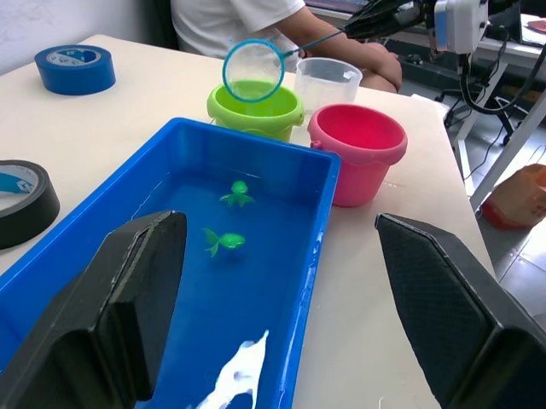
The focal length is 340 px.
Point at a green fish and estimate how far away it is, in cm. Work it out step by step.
Position in the image: (230, 240)
Opposite edges: (207, 242), (244, 242)
Size in the image = 244 − 207 = 37 px
True size ≈ 3.4 cm
Distance = focal length × true size / size in the image = 340 × 3.4 / 37 = 31.2 cm
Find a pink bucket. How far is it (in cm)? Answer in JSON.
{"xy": [368, 140], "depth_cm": 40.4}
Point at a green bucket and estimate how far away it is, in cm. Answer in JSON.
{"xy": [271, 118], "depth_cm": 35.2}
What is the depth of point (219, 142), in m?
0.351
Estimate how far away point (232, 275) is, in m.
0.278
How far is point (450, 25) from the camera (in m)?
0.262
